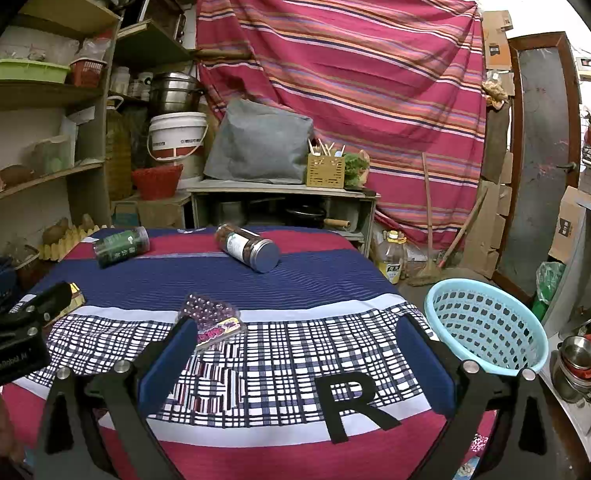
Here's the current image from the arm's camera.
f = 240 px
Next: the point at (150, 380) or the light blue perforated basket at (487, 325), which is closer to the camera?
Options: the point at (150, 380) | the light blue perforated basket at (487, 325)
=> the point at (150, 380)
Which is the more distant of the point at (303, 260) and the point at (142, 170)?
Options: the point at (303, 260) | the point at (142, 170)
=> the point at (142, 170)
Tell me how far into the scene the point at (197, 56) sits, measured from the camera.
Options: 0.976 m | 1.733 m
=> 0.976 m
